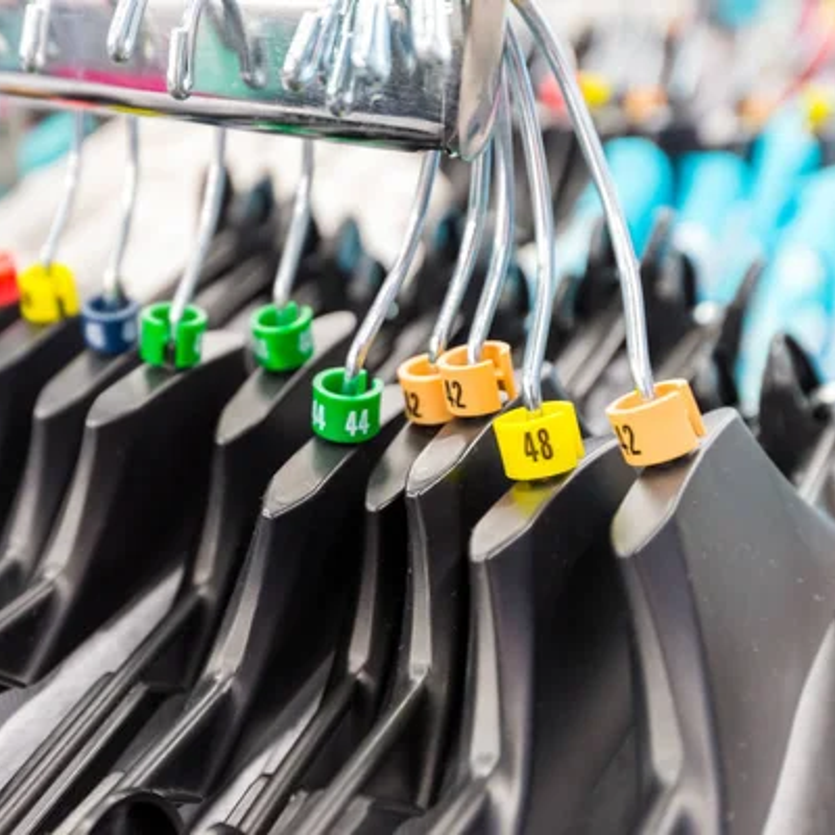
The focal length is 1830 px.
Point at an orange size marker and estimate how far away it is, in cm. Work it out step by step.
Pixel: (658, 424)
Opposite edges: (616, 439), (700, 412)
Apparent size = √((700 - 616)² + (439 - 412)²) = 88 px
True size ≈ 2.4 cm
Depth = focal length × true size / apparent size = 1830 × 2.4 / 88 = 49.9 cm
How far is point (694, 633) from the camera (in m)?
0.490
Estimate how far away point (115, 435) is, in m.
0.604
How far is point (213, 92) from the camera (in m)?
0.539
